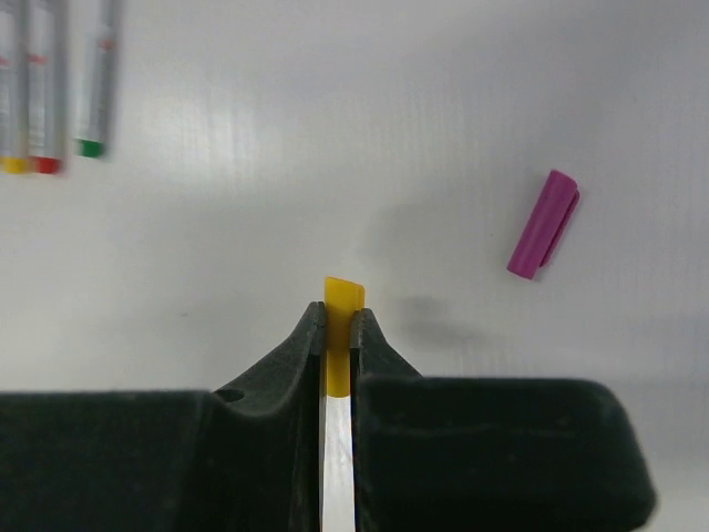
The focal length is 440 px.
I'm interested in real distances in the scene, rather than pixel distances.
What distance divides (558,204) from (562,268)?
2.6 centimetres

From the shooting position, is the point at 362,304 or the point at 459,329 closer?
the point at 362,304

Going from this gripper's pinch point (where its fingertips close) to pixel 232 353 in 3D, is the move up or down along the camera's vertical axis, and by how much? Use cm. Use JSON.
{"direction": "down", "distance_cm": 2.5}

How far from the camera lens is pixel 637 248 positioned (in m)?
0.167

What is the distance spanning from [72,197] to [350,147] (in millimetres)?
144

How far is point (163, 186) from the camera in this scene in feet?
0.671

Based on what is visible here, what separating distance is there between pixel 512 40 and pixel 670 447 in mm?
172

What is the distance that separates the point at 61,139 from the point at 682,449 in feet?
1.014

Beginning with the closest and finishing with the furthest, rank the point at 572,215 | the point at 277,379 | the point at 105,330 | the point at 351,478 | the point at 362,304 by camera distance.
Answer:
1. the point at 277,379
2. the point at 362,304
3. the point at 572,215
4. the point at 351,478
5. the point at 105,330

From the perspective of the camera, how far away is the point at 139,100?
0.203m

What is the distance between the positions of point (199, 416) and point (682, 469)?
0.203m

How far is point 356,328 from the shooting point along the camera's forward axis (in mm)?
123

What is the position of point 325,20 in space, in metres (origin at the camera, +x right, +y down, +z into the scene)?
(-0.016, -0.103, 0.184)

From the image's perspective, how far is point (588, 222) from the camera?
0.170 m

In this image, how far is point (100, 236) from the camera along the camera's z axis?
21.4cm

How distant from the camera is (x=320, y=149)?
0.188 meters

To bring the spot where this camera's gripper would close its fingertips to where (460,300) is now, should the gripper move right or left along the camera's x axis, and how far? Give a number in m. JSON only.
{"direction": "right", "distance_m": 0.044}

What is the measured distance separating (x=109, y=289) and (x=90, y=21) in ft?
0.420

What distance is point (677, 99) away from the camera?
16.0 centimetres

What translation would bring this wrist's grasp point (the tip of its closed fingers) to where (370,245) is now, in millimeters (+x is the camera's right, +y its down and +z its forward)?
(6, -24, 38)

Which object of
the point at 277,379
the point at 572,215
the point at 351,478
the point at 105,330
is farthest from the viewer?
the point at 105,330

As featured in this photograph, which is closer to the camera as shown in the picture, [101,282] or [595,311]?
[595,311]

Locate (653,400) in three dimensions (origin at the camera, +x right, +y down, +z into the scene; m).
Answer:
(0.115, 0.054, 0.170)

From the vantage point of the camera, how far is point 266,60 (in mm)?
190

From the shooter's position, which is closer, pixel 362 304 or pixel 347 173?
pixel 362 304

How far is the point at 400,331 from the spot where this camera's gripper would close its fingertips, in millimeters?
45

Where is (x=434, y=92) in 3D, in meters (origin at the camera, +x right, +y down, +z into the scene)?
(0.029, -0.069, 0.177)
